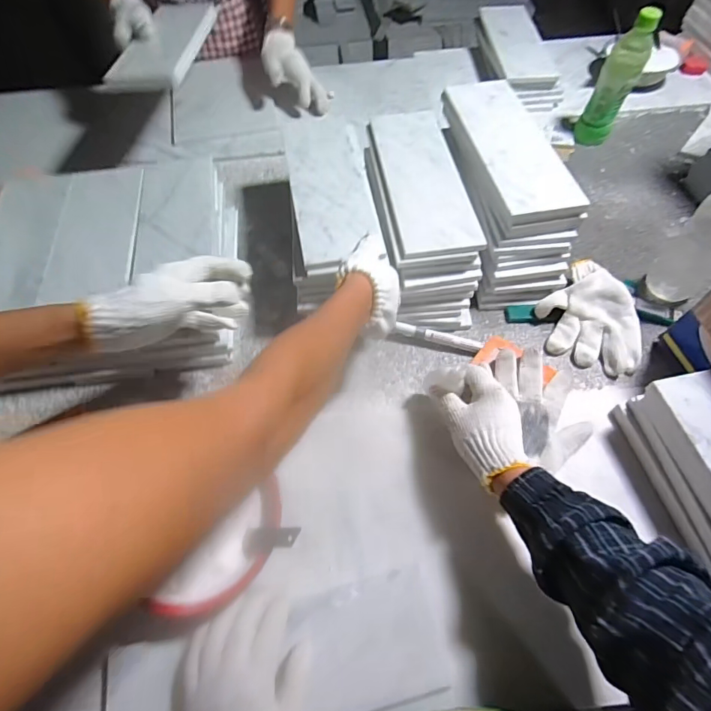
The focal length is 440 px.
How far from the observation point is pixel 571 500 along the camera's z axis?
366 millimetres

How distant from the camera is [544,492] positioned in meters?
0.380

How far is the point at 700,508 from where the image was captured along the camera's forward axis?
0.438 metres

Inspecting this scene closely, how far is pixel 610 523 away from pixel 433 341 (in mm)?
302

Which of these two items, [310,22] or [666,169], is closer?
[666,169]

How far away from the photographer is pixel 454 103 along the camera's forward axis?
0.669m

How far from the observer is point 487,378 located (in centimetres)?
46.4

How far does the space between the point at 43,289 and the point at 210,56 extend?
71.8cm

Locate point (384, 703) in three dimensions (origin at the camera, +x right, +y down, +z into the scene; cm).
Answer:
(2.6, 30.9, 38.8)

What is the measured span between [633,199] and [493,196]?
34.8 centimetres

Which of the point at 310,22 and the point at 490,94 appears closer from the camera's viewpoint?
the point at 490,94

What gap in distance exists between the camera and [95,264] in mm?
558

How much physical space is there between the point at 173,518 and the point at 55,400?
49.2 cm

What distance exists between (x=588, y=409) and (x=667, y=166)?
0.558 m

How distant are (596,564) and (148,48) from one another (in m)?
0.932

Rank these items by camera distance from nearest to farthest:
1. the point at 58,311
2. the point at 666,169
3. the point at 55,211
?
1. the point at 58,311
2. the point at 55,211
3. the point at 666,169

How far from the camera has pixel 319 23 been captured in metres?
1.659

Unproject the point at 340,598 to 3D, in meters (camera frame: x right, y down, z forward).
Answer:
(-0.015, 0.238, 0.428)

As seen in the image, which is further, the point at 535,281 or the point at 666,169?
the point at 666,169

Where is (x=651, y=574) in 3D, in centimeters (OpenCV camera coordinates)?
(20.7, 15.3, 30.6)

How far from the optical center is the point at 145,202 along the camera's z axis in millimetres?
619

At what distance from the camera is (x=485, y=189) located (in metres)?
0.599

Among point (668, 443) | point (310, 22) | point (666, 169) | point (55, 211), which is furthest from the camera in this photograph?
point (310, 22)
